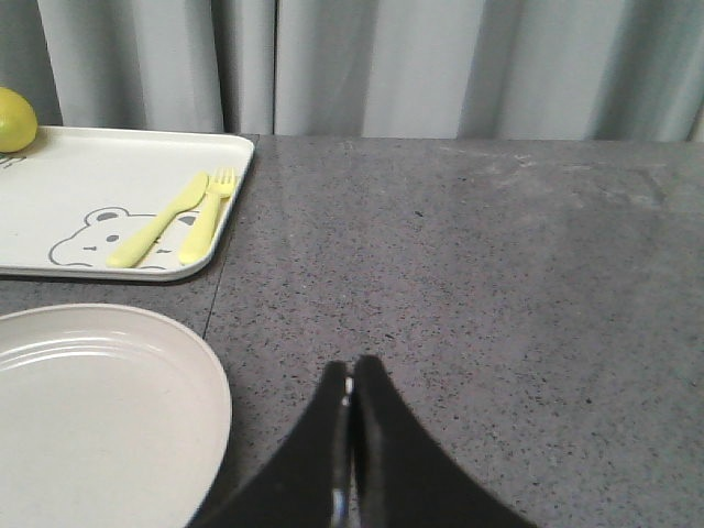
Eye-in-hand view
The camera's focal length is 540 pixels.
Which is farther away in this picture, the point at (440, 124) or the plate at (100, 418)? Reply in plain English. I'd go with the point at (440, 124).
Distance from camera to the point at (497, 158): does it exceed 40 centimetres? yes
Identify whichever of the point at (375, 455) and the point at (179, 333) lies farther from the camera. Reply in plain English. My answer is the point at (179, 333).
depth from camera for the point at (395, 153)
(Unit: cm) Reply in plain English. It's 63.1 centimetres away.
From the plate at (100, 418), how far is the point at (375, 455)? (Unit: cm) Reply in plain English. Around 27.2 centimetres, point to point.
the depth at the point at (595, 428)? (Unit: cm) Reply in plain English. About 30.9 centimetres.
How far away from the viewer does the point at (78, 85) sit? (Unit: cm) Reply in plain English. The depth is 62.6 centimetres.
